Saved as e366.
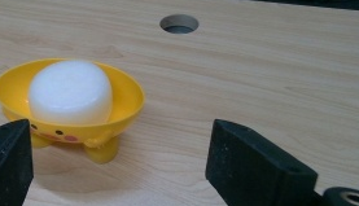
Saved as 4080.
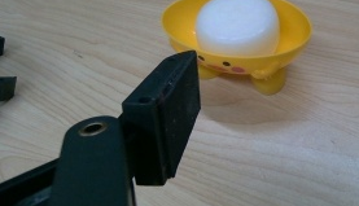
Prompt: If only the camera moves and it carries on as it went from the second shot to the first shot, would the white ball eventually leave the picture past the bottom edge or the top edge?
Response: the bottom edge

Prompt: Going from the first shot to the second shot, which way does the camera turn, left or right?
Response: left

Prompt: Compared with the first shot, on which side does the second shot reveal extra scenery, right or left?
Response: left

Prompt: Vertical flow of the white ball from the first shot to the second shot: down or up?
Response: up

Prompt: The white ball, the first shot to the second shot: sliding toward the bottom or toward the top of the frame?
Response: toward the top

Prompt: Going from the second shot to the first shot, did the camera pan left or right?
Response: right

